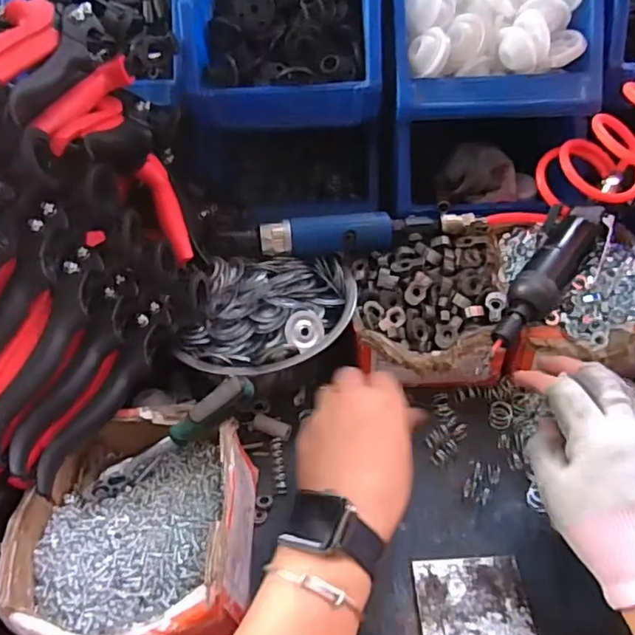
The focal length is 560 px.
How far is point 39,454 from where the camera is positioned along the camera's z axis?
1.299 ft

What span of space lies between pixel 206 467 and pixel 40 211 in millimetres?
228

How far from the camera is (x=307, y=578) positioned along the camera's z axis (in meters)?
0.315

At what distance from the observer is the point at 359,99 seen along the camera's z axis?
0.546 metres

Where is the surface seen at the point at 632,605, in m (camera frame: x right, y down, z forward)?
(0.179, 0.163, 0.326)

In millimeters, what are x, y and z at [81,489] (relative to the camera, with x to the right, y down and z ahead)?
(-182, 132, 443)

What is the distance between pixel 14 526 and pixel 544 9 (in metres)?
0.627

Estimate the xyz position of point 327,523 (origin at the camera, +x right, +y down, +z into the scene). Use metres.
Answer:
(0.006, 0.117, 0.329)

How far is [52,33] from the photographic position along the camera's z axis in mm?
432

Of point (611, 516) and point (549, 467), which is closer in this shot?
point (611, 516)

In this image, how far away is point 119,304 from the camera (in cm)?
44.5

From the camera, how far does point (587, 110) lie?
0.522m

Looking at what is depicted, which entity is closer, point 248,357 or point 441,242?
point 248,357

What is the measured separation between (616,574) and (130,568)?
0.306 meters

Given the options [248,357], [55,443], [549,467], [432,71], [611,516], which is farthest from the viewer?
[432,71]

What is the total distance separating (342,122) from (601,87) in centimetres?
24.9

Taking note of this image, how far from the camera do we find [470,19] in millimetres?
533

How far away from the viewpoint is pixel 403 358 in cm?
47.5

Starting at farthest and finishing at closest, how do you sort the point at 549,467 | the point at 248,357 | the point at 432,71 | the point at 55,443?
the point at 432,71 > the point at 248,357 > the point at 55,443 > the point at 549,467

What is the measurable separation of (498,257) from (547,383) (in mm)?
191

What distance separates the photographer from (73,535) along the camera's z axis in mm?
412

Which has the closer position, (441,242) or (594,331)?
(594,331)

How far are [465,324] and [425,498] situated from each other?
15.0cm
